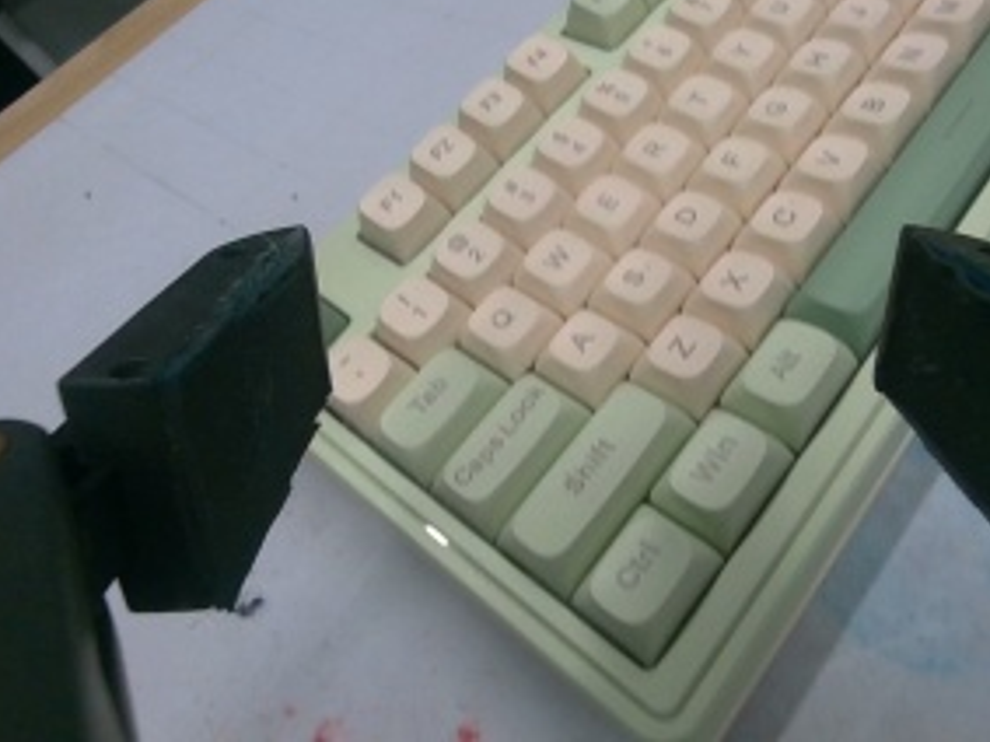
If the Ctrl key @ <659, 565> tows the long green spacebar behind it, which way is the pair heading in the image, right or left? Left
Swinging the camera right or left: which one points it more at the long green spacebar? Right
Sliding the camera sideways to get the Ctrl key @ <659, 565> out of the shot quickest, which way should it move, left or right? Left
